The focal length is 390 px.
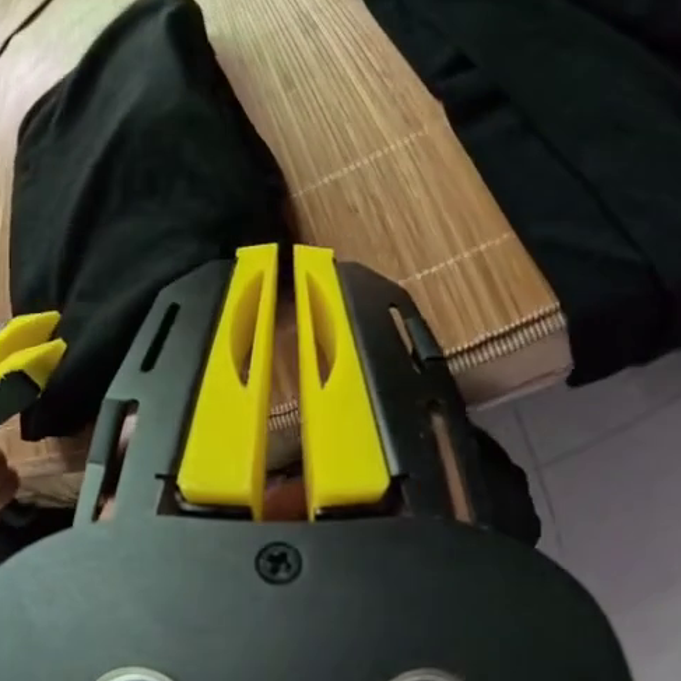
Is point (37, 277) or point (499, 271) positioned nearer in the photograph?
point (499, 271)

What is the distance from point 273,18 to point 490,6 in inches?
7.13

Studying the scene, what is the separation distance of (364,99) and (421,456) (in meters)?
0.227

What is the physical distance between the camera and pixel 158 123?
196 millimetres

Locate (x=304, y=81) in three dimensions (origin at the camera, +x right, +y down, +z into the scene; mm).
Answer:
(-22, -180, 234)

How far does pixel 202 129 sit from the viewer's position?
0.637ft

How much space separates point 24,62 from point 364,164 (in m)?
0.720

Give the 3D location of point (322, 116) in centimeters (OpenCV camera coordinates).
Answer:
(-0.9, -14.5, 22.7)

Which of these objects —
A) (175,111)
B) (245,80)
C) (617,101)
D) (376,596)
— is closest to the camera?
(376,596)

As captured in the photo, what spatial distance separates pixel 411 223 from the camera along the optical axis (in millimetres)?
203

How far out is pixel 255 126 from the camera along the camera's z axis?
24.3 cm

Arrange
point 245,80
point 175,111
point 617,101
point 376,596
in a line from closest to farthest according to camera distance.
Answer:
1. point 376,596
2. point 617,101
3. point 175,111
4. point 245,80

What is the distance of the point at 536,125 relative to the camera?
0.585 feet

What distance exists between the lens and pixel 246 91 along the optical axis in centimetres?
25.0

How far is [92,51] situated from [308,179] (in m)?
0.250

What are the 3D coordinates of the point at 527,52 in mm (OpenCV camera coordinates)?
(116, -159, 174)

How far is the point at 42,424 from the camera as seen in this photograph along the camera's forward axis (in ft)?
0.789

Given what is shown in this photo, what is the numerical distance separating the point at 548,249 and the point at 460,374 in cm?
7.5

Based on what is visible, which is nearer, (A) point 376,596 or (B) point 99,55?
(A) point 376,596

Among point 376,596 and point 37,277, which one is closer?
point 376,596

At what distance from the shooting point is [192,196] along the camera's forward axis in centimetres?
20.1

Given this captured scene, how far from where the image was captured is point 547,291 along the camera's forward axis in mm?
179

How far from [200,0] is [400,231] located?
34.5cm
